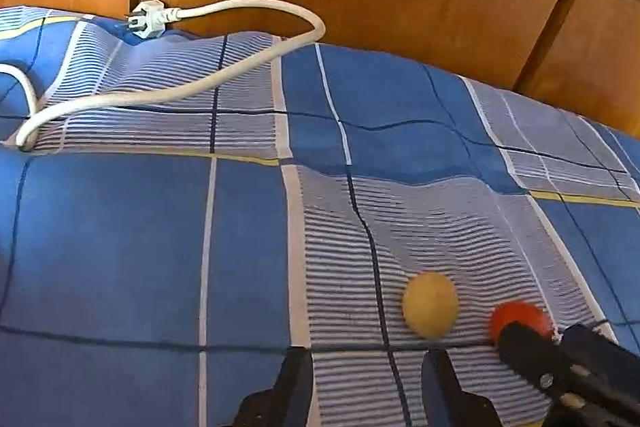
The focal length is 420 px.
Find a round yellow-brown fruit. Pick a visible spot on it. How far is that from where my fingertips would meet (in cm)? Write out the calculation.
Where the fingertips would meet: at (363, 358), depth ≈ 13.1 cm
Round yellow-brown fruit: at (430, 302), depth ≈ 17.5 cm
Forward = object depth − fingertip depth = 17.5 − 13.1 = 4.4 cm
Right of the fingertips ≈ 2.8 cm
Down from the fingertips ≈ -1.2 cm
Straight-line distance = √(forward² + right² + down²) = √(4.4² + 2.8² + (-1.2)²) = 5.4 cm
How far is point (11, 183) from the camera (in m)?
0.144
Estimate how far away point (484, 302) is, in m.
0.204
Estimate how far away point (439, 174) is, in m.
0.256
